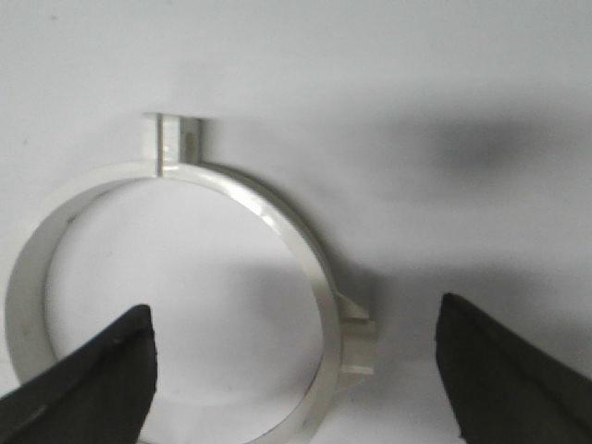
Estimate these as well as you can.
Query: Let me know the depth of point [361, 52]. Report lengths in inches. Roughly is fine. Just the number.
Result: 6
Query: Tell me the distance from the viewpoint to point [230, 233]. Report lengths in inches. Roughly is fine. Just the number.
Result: 7
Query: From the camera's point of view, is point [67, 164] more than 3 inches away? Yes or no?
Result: Yes
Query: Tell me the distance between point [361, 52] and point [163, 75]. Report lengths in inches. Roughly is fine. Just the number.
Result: 3
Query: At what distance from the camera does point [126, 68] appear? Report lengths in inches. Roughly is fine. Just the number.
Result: 6
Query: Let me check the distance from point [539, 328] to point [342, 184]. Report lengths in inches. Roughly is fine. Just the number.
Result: 3
